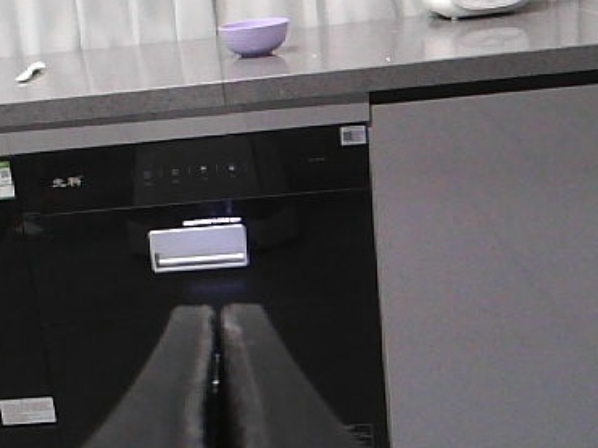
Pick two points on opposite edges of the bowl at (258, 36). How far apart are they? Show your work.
Real size ≈ 11.6 cm
Edges: (222, 41), (286, 33)
Apparent size = √((286 - 222)² + (41 - 33)²) = 64 px
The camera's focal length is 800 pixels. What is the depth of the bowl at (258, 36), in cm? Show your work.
Distance = focal length × real size / apparent size = 800 × 11.6 / 64 = 145.0 cm
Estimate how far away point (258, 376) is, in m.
0.09
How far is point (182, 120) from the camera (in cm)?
128.0
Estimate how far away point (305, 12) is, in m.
1.85
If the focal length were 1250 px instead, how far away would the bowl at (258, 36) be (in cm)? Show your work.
Distance = focal length × real size / apparent size = 1250 × 11.6 / 64 = 226.6 cm
